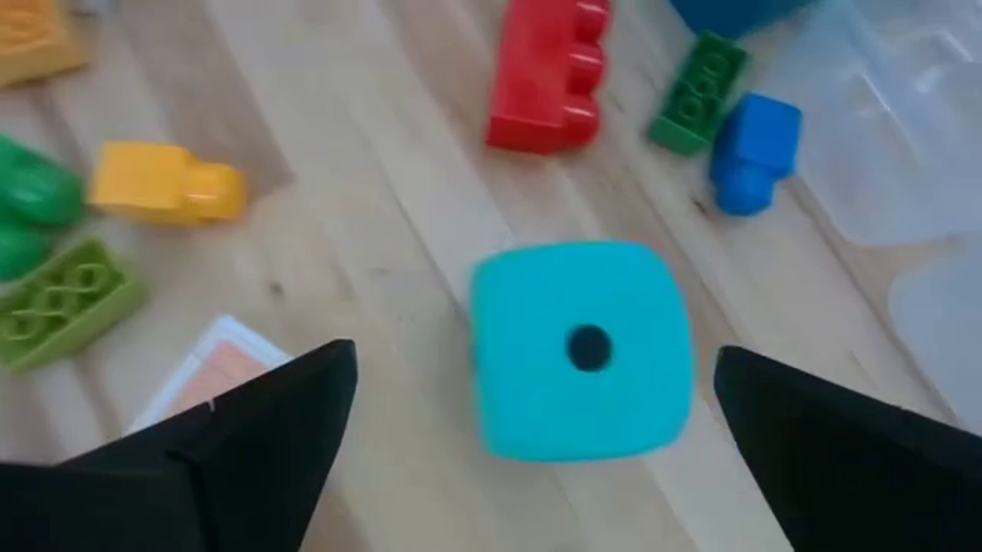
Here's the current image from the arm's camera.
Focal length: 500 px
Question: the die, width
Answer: 0.079 m

